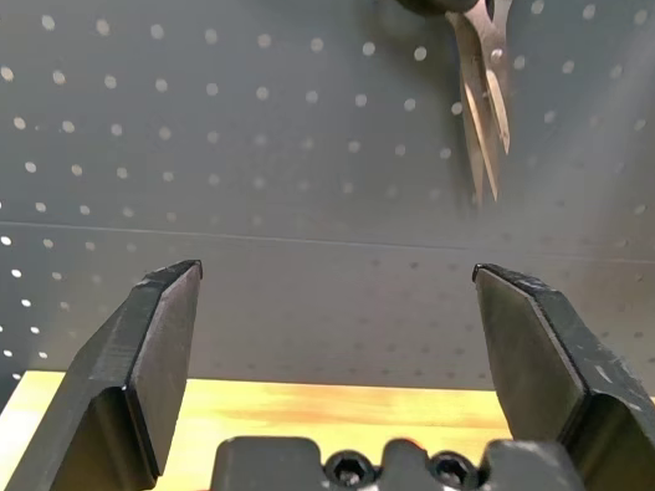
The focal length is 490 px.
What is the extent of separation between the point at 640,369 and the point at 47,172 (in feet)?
1.343

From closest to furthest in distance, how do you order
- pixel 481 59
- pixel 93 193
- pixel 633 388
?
pixel 633 388
pixel 481 59
pixel 93 193

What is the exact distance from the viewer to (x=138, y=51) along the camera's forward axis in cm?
22.1

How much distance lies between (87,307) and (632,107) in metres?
0.324

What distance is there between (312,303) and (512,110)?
157 millimetres

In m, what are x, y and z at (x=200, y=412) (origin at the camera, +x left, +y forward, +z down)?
(0.085, 0.322, 0.111)

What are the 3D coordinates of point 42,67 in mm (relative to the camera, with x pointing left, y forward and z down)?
(132, 221, -82)

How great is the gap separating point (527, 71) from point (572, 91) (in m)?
0.026

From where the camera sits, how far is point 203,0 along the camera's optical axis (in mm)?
211

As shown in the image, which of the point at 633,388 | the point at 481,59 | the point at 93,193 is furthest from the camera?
the point at 93,193

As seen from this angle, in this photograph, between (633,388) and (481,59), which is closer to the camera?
(633,388)

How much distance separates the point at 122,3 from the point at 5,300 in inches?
7.68

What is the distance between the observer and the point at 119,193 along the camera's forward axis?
0.847 feet

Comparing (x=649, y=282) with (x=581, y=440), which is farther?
(x=649, y=282)

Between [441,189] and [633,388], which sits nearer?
[633,388]

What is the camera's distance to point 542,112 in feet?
0.820

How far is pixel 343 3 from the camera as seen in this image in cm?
21.6

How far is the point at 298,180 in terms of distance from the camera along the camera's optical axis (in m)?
0.262

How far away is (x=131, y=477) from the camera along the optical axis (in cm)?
8.7

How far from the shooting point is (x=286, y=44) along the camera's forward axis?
224 mm

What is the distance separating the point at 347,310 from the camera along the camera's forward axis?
0.313 m

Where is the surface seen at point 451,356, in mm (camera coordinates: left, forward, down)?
(-85, 342, 76)

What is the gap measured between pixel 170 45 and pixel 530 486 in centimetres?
22.3
